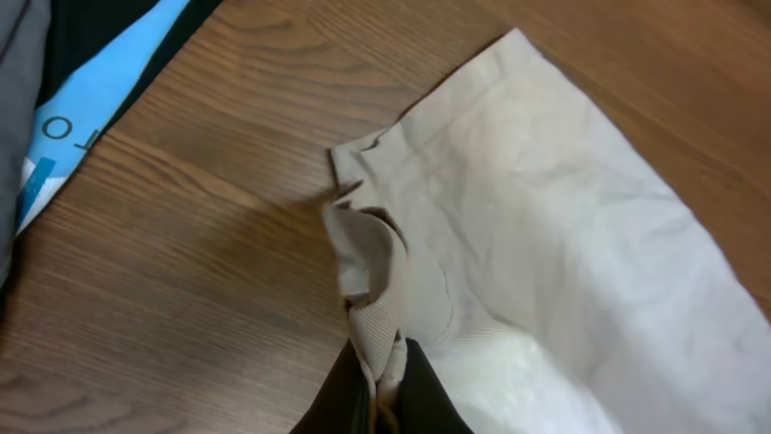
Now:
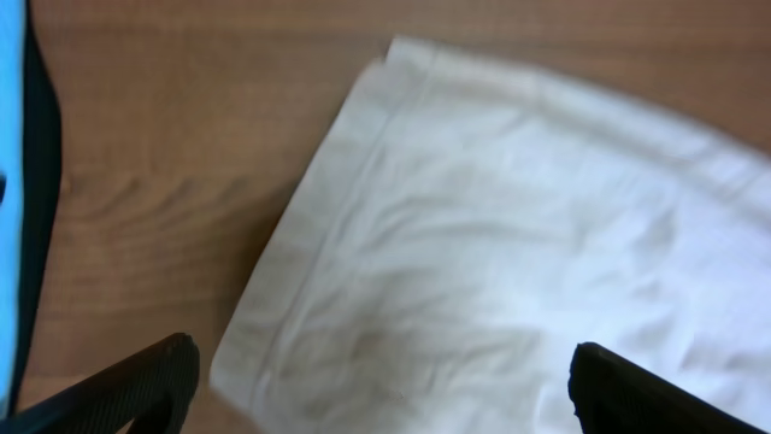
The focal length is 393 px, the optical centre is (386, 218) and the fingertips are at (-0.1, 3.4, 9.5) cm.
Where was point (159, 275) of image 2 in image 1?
[270, 101]
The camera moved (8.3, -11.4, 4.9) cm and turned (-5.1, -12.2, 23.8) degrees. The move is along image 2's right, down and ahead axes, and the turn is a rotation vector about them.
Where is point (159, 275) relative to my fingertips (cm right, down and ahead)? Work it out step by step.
In image 1: (270, 101)
Lens distortion: small
Corrected for the turn = (270, 101) rotated by (5.1, 12.2, -23.8) degrees = (310, 109)
Parallax in y = 109 - 275 = -166 px
Pixels from centre = 109 - 218 = -109 px
Depth = (focal length × move down - pixels from centre × move ahead) / parallax = (393 × (-11.4) - (-109) × 4.9) / (-166) = (-4480.2 - (-534.1)) / (-166) = -3946.1 / (-166) = 23.8 cm
Right of the camera ≈ -13.9 cm
Down from the camera ≈ 3.5 cm
Offset = (right, down, depth) - fingertips = (-13.9, 3.5, 23.8) - (-0.1, 3.4, 9.5) = (-13.8, 0.1, 14.3) cm
Between the fingers? no
